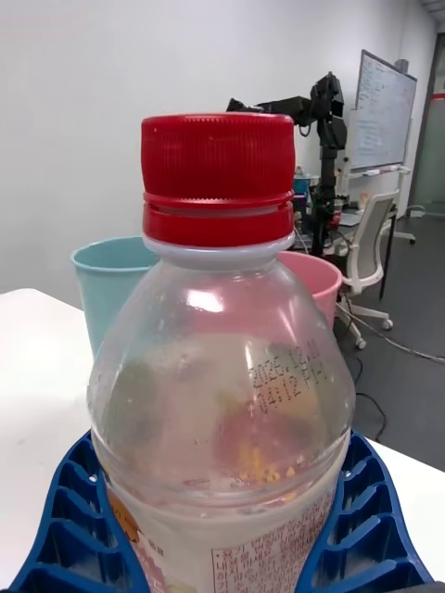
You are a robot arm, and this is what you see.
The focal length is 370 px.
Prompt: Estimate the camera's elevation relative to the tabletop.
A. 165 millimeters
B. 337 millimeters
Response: B.

